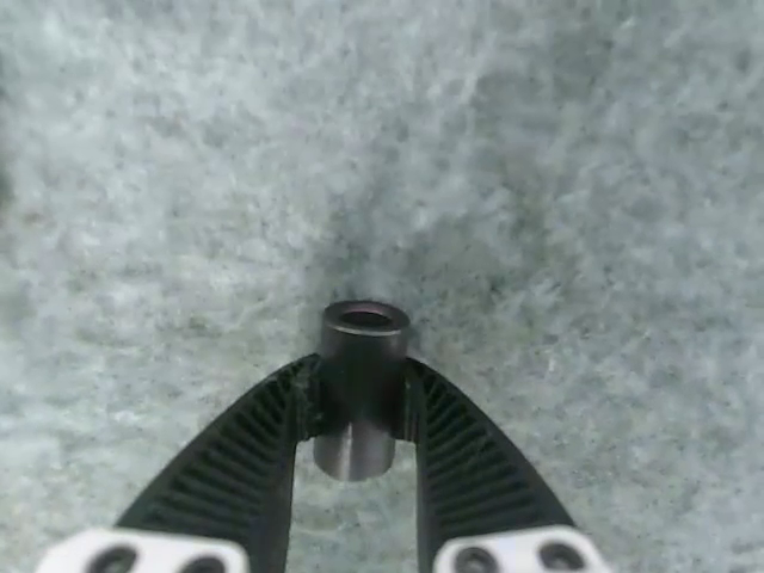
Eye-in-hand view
Query: how long is the thing, the dark cylindrical metal sleeve
Result: Approx. 0.038m.
Query: Would you say the dark cylindrical metal sleeve is wider than 0.04m? Write 1 for yes and 0 for no.
Result: 0
